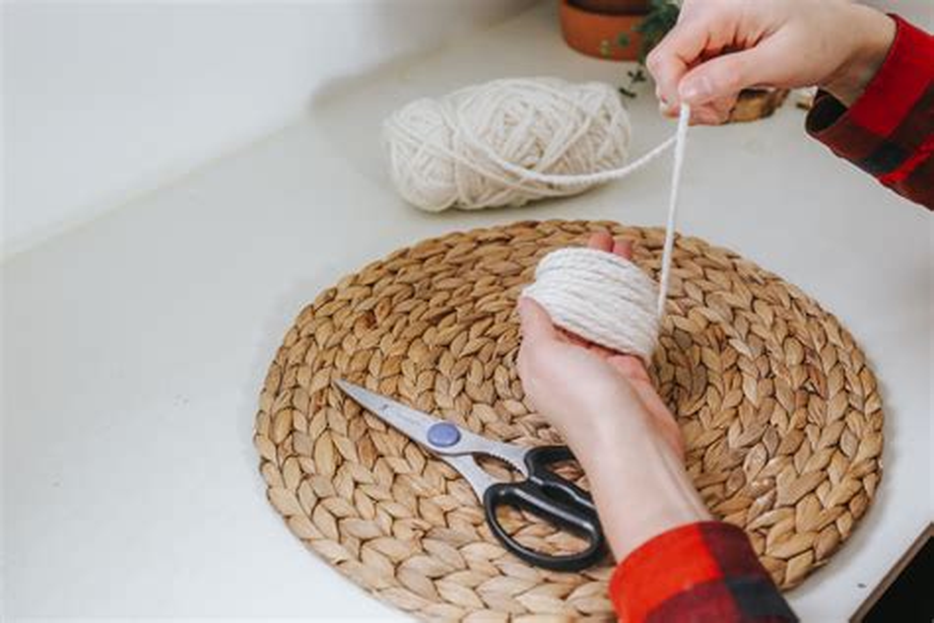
When the white yarn ball @ [505, 142] and the black scissors @ [501, 493] are compared by distance to the camera, the closer is the black scissors.
Looking at the point at [897, 87] and the point at [225, 2], what sits nearer the lens is the point at [897, 87].
As far as I can tell, the point at [840, 290] is 113.8 cm from the camera.
Relative to the camera, the point at [182, 397] sits at a depth of 106.1 cm.
Straight-line distance, the black scissors @ [501, 493] to the white yarn ball @ [505, 142]: 35.0 cm.
A straight line from the point at [182, 397] to the point at [840, 290] would be 46.7 cm long.
